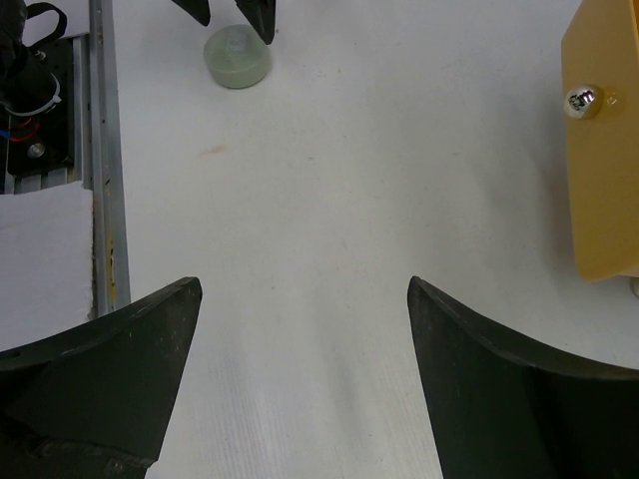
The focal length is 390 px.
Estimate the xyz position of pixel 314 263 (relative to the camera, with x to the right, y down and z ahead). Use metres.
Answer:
(-0.006, 0.017, 0.369)

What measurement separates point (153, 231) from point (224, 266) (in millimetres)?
87

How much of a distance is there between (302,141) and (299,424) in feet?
0.918

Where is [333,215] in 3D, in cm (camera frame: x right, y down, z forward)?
(1.4, -3.0, 38.7)

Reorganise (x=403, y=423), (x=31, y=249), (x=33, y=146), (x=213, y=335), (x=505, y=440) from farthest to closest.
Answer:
(x=33, y=146) > (x=31, y=249) > (x=213, y=335) > (x=403, y=423) > (x=505, y=440)

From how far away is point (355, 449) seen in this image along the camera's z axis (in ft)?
1.009

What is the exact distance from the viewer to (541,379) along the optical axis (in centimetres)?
6.2

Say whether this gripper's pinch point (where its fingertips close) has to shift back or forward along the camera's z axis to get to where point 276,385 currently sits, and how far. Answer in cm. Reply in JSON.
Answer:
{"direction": "forward", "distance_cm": 18.0}

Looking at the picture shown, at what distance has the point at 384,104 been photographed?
17.13 inches

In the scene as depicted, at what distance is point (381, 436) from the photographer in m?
0.310

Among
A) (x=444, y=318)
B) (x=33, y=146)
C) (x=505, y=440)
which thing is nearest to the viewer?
(x=505, y=440)

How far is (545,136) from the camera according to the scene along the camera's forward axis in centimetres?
40.6

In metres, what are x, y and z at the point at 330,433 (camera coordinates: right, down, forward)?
(0.009, 0.152, 0.313)

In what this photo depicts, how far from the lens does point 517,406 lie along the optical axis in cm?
7.0

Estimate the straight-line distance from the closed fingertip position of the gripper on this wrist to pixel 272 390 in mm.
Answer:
210

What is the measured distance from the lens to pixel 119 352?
3.62 inches

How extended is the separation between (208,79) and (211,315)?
0.944ft

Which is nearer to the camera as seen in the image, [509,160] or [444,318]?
[444,318]

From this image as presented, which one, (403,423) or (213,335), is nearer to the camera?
(403,423)

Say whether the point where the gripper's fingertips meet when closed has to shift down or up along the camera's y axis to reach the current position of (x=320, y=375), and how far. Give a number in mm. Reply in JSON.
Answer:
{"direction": "down", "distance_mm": 94}

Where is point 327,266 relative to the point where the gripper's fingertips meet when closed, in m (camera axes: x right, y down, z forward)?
(0.014, 0.004, 0.218)

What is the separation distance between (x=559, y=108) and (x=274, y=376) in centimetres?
40.6

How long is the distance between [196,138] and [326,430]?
12.90 inches

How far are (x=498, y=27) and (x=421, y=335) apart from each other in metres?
0.484

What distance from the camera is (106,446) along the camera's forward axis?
0.087m

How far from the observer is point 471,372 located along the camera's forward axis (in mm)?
90

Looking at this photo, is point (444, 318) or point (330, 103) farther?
point (330, 103)
